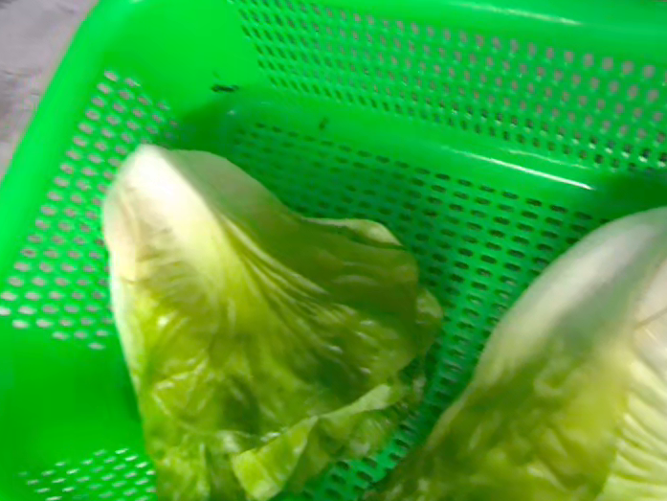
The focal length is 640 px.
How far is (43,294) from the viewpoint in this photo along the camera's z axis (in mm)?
336

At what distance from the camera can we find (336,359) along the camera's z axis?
250 mm

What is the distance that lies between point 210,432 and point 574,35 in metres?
0.199

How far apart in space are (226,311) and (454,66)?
146 millimetres

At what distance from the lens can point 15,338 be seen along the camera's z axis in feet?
1.072

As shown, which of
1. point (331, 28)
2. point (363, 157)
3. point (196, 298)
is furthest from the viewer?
point (363, 157)

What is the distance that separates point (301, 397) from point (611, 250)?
123 mm

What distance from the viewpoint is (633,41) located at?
9.55 inches

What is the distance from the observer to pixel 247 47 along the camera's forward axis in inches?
13.87

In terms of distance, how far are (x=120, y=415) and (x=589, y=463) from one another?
0.263m

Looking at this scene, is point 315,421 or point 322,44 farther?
point 322,44

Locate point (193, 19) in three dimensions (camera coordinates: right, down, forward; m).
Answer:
(-0.076, -0.116, 0.340)

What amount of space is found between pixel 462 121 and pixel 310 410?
0.530 ft

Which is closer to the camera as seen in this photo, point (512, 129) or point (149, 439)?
point (149, 439)

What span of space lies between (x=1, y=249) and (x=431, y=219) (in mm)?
218

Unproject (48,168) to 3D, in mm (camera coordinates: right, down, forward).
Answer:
(-146, -40, 325)

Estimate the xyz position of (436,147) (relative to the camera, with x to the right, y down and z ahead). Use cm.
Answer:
(5.5, -5.3, 34.4)

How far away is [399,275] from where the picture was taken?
0.282 m

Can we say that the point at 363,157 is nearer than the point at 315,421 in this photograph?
No

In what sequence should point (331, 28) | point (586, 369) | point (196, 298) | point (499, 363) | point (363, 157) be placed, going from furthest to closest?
1. point (363, 157)
2. point (331, 28)
3. point (196, 298)
4. point (499, 363)
5. point (586, 369)

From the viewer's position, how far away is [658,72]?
0.810 feet

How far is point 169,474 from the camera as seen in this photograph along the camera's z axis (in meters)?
0.271

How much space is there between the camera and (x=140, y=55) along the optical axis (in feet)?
1.127
